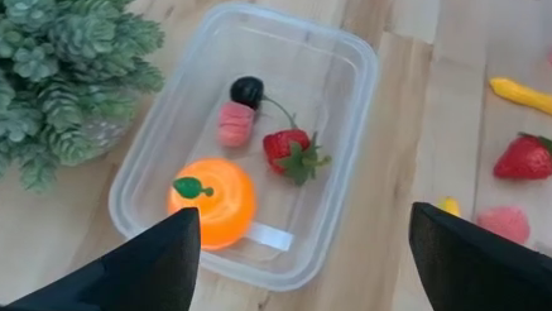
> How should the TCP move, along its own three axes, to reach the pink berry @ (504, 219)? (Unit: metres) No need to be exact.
0.14 m to the right, 0.07 m down, 0.13 m forward
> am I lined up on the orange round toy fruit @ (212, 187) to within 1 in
nope
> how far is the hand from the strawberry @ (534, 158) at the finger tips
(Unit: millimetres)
236 mm
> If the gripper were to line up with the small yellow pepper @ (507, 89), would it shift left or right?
right
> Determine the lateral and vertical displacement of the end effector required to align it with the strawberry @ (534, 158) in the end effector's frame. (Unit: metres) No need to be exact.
0.17 m to the right, 0.04 m down
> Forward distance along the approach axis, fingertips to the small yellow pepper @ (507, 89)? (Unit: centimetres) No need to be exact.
22 cm
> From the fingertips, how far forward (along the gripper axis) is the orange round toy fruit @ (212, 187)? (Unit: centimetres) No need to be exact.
12 cm
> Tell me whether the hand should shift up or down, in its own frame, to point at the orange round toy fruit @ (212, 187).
down
